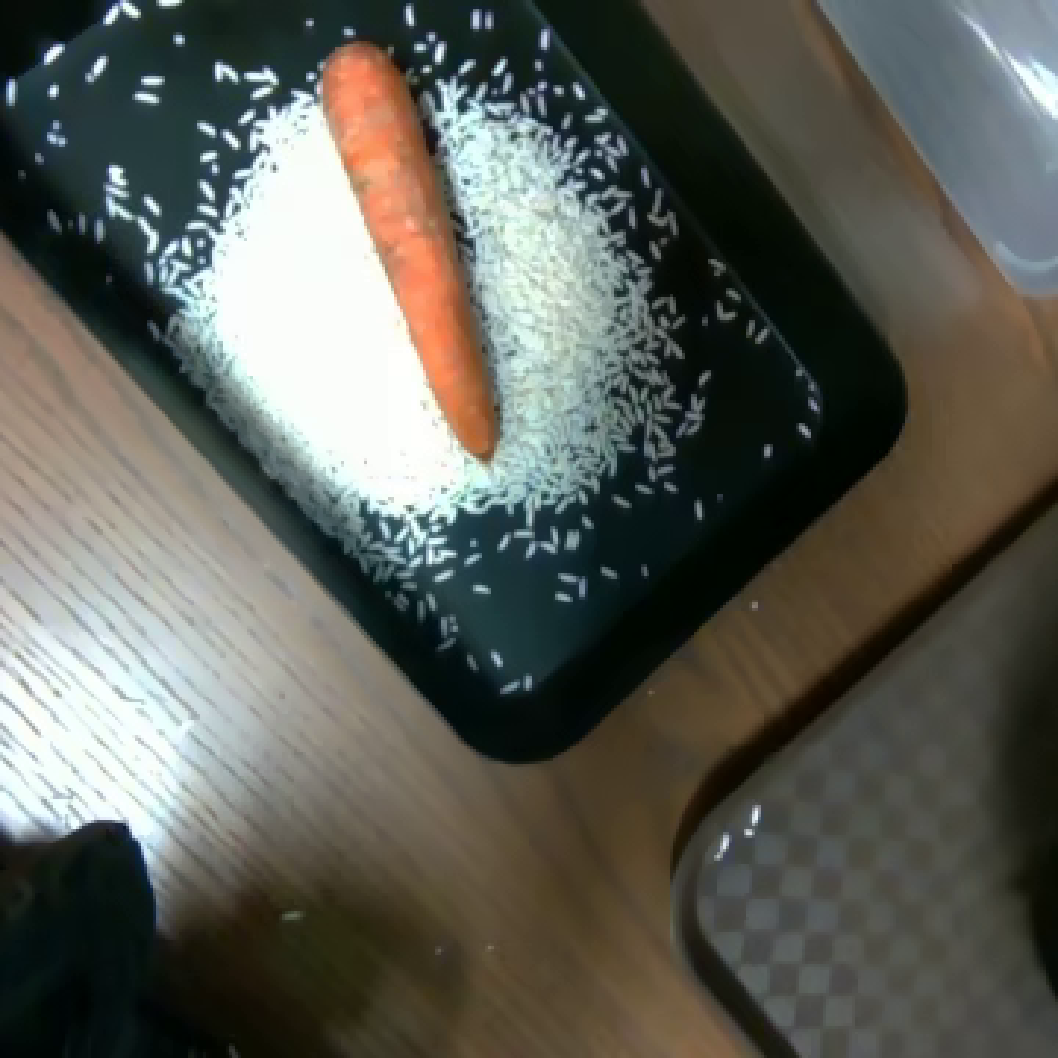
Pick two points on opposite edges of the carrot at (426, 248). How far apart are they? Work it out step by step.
Physical size ≈ 2.4 cm
Edges: (381, 264), (453, 239)
Size in the image = √((453 − 381)² + (264 − 239)²) = 76 px
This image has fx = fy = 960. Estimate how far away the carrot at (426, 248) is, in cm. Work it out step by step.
Distance from the camera = focal length × physical size / size in the image = 960 × 2.4 / 76 = 30.3 cm
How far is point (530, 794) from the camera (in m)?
0.330
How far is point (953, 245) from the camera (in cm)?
36.0
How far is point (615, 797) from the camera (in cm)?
33.8
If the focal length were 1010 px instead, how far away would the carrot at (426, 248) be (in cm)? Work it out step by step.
Distance from the camera = focal length × physical size / size in the image = 1010 × 2.4 / 76 = 31.9 cm
